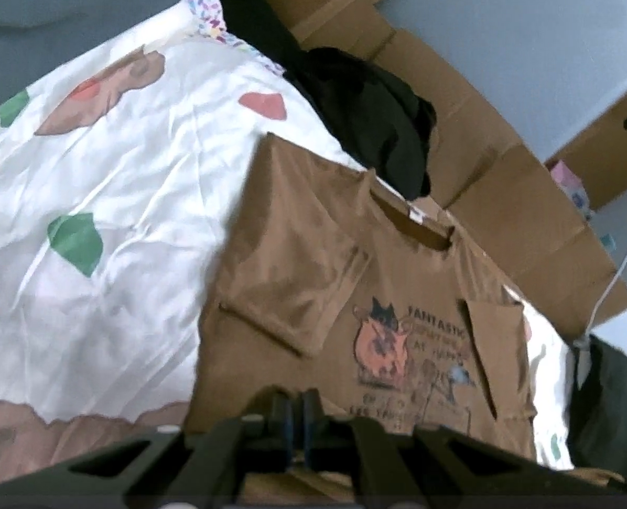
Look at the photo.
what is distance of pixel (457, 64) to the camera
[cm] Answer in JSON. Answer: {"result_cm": 61.2}
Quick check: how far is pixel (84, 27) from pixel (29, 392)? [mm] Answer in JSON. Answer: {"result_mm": 358}
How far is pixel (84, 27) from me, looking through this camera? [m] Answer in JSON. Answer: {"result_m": 0.304}
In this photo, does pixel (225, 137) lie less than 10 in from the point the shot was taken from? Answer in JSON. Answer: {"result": false}
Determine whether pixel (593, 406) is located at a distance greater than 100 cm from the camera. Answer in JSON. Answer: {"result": false}
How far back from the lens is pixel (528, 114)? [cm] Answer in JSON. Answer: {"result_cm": 61.4}
